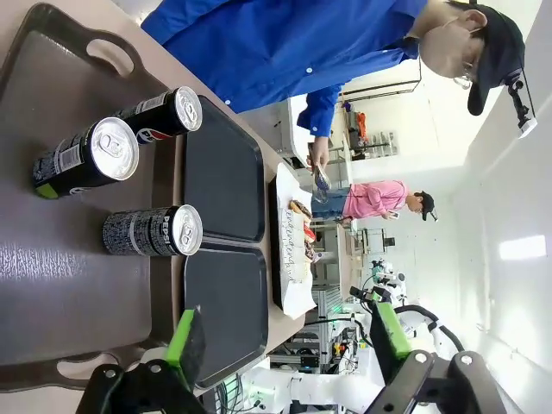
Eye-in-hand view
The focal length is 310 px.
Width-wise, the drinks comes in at 0.049 meters.
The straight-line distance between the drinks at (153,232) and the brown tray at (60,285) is 0.122 meters.
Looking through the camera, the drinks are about 0.291 meters away.
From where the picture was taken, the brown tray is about 0.267 meters away.
